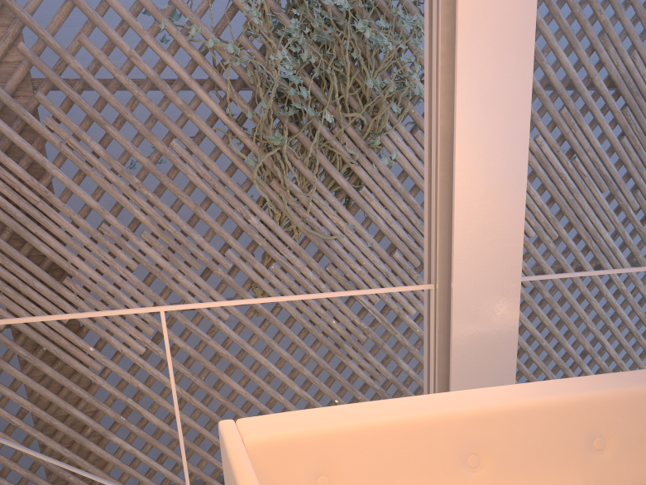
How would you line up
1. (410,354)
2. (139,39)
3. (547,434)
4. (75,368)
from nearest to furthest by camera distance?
(547,434), (75,368), (410,354), (139,39)

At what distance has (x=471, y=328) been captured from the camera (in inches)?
56.2

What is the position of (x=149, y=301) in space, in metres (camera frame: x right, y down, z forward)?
(-0.67, 0.22, 2.75)

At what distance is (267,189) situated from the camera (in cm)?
290

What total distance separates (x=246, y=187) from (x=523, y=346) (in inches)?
58.8

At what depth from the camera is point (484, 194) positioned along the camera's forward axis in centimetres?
142

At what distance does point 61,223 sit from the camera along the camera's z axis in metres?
2.65

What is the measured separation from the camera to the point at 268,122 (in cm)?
296

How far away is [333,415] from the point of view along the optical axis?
1040 millimetres

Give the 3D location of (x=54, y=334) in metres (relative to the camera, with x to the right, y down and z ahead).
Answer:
(-1.01, 0.33, 2.64)

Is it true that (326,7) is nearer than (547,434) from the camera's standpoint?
No

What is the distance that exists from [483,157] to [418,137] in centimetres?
172

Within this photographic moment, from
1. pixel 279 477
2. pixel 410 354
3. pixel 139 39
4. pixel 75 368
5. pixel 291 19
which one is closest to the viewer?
pixel 279 477

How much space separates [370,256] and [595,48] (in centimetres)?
131

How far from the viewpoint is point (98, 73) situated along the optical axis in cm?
413

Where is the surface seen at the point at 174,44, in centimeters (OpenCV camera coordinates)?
(-52, -64, 284)

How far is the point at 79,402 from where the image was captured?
8.92 ft

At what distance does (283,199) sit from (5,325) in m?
1.16

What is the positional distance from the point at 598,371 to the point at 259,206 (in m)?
1.99

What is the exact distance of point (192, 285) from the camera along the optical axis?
9.21ft

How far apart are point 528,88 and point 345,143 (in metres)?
1.46

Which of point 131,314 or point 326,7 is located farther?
point 326,7
